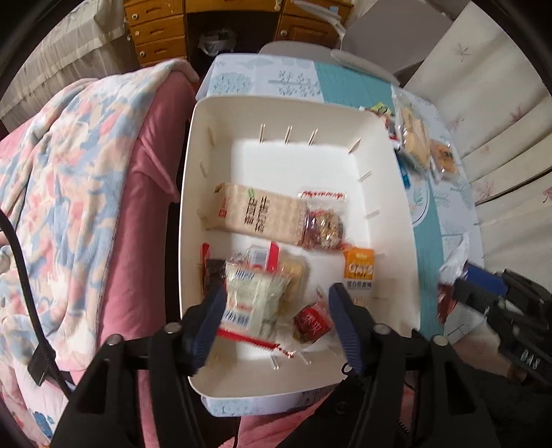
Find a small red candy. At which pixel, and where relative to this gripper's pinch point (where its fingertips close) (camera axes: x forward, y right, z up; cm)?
[311, 323], offset (8.6, 4.0, -6.2)

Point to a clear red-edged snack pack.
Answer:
(252, 303)

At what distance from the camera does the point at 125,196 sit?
37.4 centimetres

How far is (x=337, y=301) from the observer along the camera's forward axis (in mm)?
97

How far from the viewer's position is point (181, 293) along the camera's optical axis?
0.152m

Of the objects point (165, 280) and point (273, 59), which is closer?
point (273, 59)

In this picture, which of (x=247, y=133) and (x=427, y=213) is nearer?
(x=247, y=133)

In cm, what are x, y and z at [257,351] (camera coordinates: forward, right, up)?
(23.4, -2.1, -14.5)

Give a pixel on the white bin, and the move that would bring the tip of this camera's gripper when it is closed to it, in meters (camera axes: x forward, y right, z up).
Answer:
[386, 165], offset (0.110, 0.147, 0.125)

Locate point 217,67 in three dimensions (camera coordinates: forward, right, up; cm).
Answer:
(32.3, -11.6, 34.1)

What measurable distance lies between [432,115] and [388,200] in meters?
0.478

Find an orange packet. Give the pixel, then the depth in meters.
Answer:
(359, 268), 0.256 meters

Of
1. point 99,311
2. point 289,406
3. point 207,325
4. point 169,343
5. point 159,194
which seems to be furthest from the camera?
point 159,194

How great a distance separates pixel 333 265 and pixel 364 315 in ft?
0.635

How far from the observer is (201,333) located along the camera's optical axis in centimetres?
7.9

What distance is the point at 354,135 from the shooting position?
0.282 metres

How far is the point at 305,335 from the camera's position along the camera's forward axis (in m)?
0.214

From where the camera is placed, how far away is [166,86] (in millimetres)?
438

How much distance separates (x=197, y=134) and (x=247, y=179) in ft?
0.315

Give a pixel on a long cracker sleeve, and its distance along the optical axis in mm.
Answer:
(258,213), 254 mm

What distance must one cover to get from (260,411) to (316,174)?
1.146 ft

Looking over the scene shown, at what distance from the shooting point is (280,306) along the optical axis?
0.222 metres
